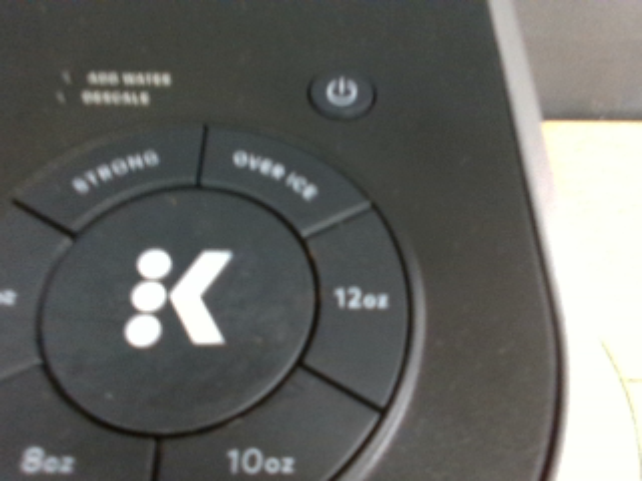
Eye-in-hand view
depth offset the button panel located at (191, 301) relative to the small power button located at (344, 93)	-23 millimeters
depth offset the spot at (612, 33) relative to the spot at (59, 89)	374 millimeters
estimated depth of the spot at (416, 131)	107 millimeters
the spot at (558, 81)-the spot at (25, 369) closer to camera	The spot at (25, 369)
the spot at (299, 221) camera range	96 millimeters
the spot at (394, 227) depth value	96 millimeters
